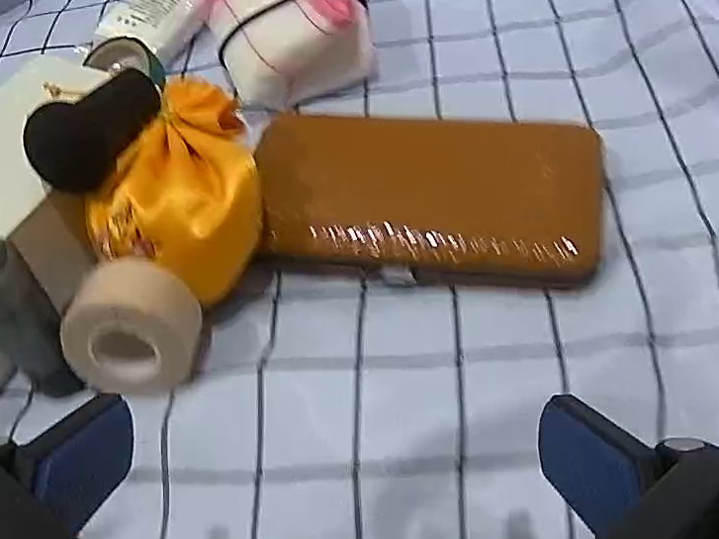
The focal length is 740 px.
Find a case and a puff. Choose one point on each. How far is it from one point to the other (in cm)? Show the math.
Case: pixel (432, 196), depth ≈ 29.4 cm
Puff: pixel (91, 132), depth ≈ 27.1 cm
Gap in the image plane ≈ 13.5 cm
Depth gap = 29.4 − 27.1 = 2.3 cm
Total distance = √(gap in the image plane² + depth gap²) = √(13.5² + 2.3²) = 13.7 cm
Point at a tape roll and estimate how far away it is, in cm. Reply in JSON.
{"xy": [131, 324], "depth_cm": 25.1}
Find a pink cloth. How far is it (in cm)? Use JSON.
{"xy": [294, 18], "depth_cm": 34.8}
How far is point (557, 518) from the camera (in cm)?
22.1
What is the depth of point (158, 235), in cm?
26.4
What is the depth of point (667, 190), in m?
0.29
